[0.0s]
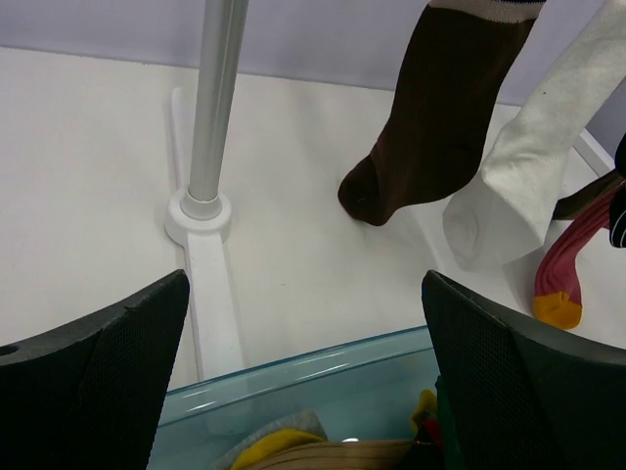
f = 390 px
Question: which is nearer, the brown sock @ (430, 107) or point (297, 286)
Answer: Looks like the brown sock @ (430, 107).

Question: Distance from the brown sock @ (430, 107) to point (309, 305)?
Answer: Roughly 19 centimeters in a straight line.

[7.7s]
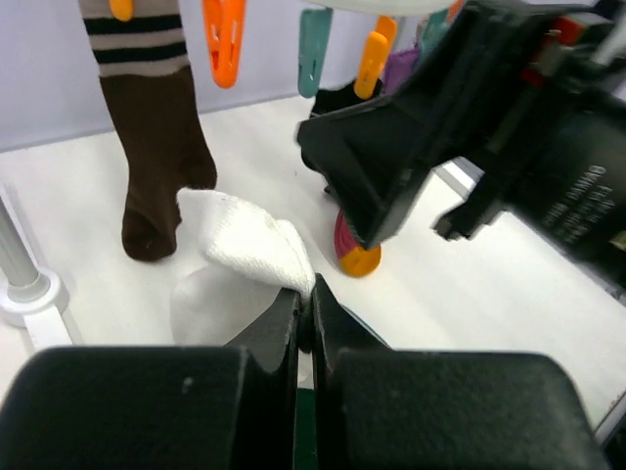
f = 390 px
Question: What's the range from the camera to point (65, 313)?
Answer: The depth is 40 centimeters.

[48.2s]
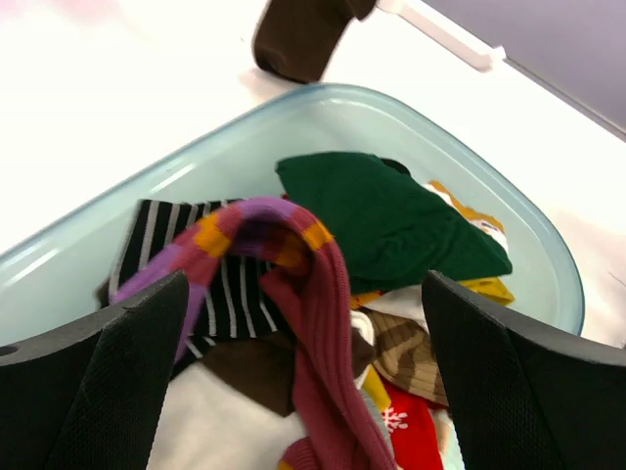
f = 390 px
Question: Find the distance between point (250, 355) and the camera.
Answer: Close to 21 centimeters.

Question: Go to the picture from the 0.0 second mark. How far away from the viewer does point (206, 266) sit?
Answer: The depth is 31 centimeters.

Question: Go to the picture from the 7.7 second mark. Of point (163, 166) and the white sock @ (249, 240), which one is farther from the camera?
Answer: It would be point (163, 166).

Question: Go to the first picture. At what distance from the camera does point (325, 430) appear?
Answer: About 26 centimeters.

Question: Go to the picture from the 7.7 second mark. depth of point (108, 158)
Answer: It's about 56 centimeters away.

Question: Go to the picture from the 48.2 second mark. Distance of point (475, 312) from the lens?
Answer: It's 11 centimeters away.

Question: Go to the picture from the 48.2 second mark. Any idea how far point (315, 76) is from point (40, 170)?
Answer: Best guess: 28 centimeters.

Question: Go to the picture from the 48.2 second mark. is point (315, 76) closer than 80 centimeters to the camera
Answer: Yes.

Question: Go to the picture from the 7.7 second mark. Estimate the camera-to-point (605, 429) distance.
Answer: Maybe 41 centimeters.

